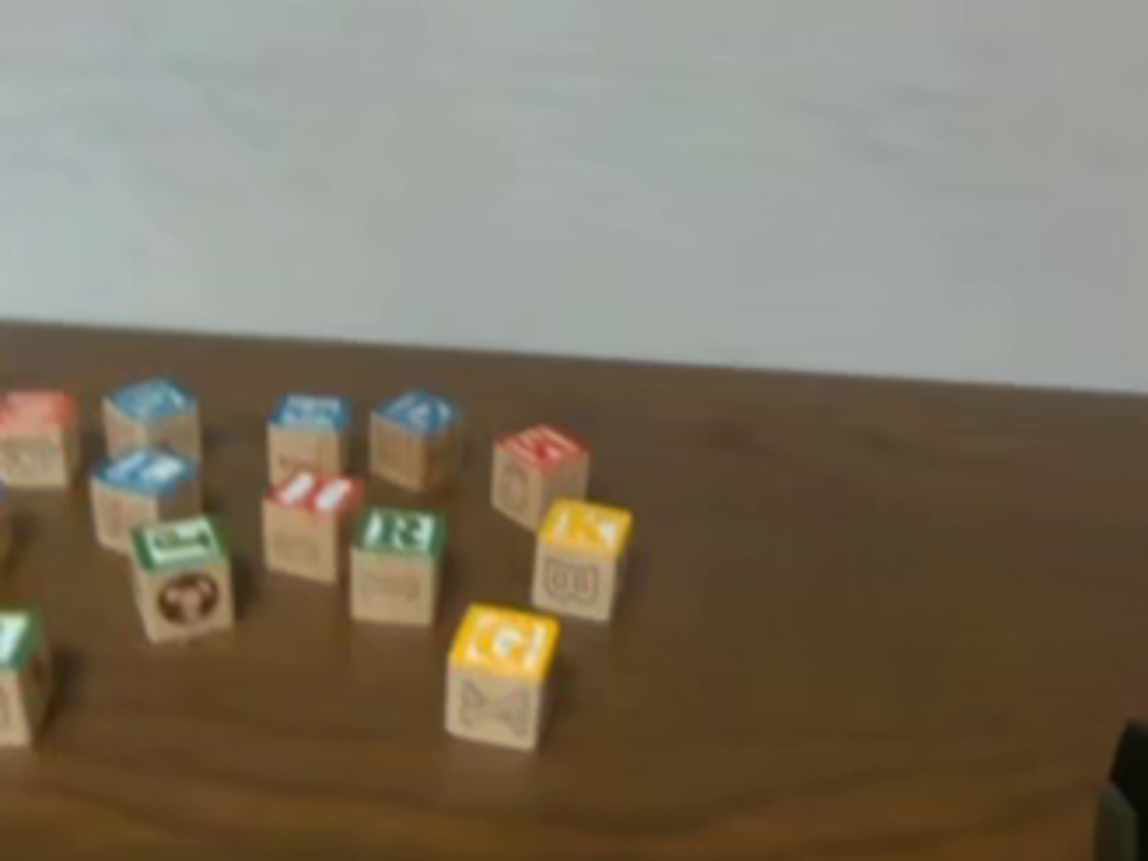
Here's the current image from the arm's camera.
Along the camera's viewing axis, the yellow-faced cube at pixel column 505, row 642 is fourteen inches out.
